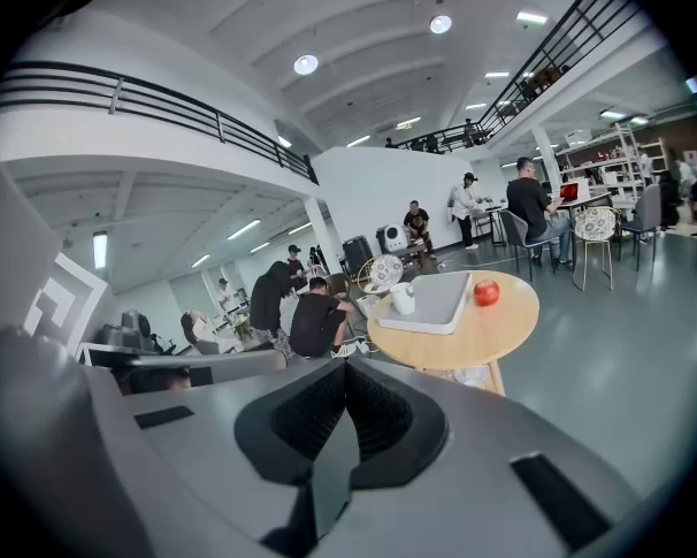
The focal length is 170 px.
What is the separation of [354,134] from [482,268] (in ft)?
26.25

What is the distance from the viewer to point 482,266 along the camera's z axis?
2.39 metres

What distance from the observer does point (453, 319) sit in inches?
16.66

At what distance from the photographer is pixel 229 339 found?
8.109 feet

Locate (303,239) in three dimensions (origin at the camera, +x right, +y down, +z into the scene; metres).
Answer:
(-1.675, -1.441, 6.198)

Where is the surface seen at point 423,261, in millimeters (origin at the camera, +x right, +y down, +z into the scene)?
(1098, -247, 2416)

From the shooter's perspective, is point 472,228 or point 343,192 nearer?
point 472,228

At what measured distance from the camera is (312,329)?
4.953 ft

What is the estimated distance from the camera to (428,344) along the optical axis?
0.42 metres

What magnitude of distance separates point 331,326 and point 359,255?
2576 millimetres

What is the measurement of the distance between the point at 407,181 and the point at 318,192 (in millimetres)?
2308

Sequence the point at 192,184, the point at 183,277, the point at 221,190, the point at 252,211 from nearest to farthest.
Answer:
the point at 192,184, the point at 221,190, the point at 252,211, the point at 183,277

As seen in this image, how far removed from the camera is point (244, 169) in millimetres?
1886

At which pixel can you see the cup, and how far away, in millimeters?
(403,298), 537 millimeters

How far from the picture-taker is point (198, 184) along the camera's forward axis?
181.8 cm

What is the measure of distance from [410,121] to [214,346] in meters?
10.57

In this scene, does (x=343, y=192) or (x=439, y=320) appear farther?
(x=343, y=192)

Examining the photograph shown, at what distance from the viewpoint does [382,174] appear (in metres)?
4.01
